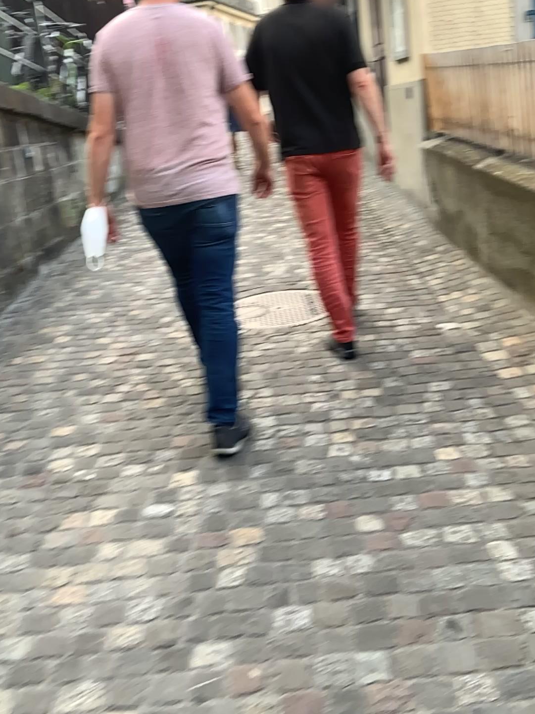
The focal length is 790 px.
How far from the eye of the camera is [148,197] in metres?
2.87

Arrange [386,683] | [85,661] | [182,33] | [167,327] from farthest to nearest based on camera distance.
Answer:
[167,327] > [182,33] > [85,661] > [386,683]

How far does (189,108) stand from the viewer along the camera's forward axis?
109 inches

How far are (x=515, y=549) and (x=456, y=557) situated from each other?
0.17 m

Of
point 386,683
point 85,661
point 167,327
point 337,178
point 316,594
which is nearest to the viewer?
point 386,683

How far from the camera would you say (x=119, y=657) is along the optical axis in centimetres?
206

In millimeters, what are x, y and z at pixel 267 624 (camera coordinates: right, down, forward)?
(1, 696, 2104)

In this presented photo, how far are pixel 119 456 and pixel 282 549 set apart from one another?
935mm

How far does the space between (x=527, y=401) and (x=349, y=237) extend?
1.18 metres

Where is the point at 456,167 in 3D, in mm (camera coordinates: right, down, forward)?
(1177, -1179, 4854)

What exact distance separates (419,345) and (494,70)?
152 centimetres

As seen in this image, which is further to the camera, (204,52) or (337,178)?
(337,178)

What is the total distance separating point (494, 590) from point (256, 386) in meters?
1.65

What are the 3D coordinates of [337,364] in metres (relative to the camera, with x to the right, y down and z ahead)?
(0.33, 0.03, 3.71)

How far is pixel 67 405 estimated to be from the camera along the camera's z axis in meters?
3.61

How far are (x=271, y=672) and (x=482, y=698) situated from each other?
50 centimetres

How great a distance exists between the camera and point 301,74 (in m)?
3.45

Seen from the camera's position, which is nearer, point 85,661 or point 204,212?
point 85,661

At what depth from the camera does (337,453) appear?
115 inches

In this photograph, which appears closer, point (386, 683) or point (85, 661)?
point (386, 683)

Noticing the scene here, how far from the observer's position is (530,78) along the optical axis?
11.6 ft

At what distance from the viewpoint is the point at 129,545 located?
2508 mm

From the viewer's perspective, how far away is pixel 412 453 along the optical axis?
2869 millimetres
